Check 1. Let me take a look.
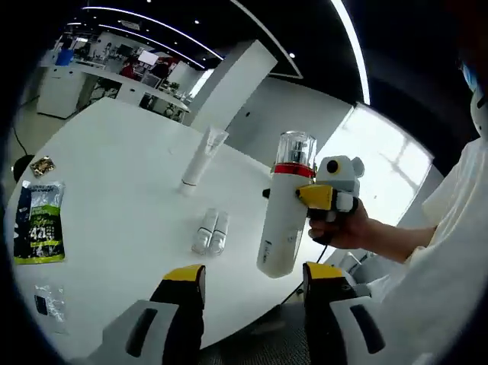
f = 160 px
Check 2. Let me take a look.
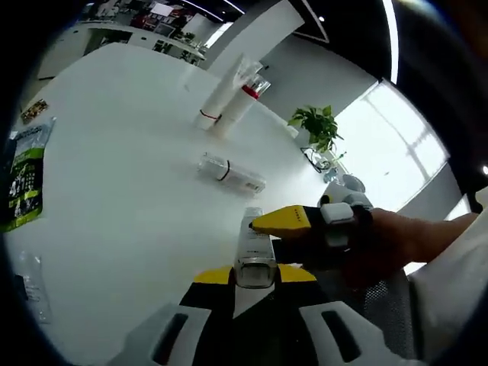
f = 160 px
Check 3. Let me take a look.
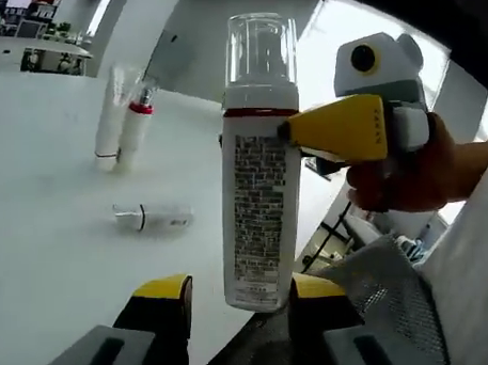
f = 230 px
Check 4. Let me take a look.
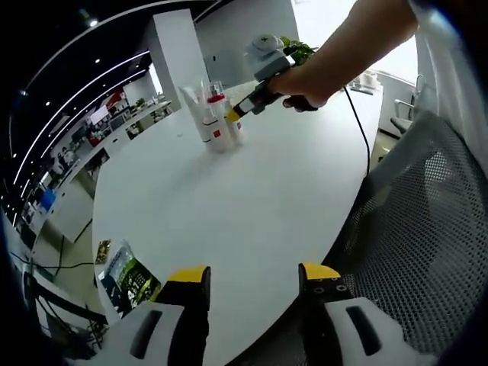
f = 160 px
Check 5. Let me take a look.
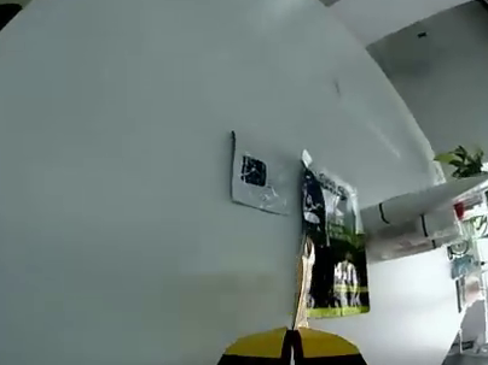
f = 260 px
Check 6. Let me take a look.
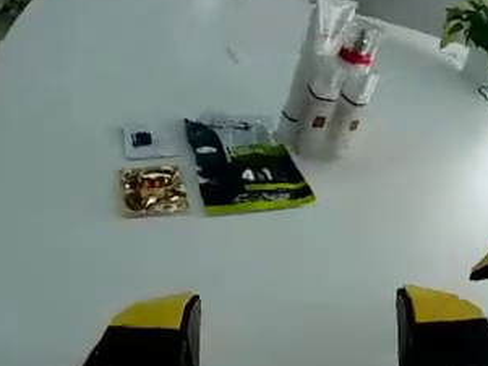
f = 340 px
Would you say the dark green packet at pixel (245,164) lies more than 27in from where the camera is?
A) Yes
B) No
B)
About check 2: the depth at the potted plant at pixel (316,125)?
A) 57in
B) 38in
B)
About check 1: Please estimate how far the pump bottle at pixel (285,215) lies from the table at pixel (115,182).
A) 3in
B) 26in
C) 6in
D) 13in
D)
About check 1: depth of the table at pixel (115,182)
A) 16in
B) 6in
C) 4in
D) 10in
D)
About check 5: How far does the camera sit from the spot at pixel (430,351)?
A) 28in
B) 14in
B)
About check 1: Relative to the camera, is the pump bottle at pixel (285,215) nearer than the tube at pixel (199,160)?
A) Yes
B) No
A)
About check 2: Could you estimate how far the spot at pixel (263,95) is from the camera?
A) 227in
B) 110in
B)
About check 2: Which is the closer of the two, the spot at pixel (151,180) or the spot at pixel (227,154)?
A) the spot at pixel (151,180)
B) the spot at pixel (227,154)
A)
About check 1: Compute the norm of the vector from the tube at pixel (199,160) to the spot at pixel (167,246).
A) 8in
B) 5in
A)
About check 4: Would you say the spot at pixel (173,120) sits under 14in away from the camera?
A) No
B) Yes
A)
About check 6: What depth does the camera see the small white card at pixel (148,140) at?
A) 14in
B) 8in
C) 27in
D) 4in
A)
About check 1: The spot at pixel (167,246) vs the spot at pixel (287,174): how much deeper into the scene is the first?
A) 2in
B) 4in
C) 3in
C)
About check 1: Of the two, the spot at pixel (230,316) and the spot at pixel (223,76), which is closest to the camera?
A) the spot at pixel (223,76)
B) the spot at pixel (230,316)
B)
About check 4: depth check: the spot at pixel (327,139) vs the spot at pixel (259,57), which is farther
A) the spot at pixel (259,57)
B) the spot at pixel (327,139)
B)
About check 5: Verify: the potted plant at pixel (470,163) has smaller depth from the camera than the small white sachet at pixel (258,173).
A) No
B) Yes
A)
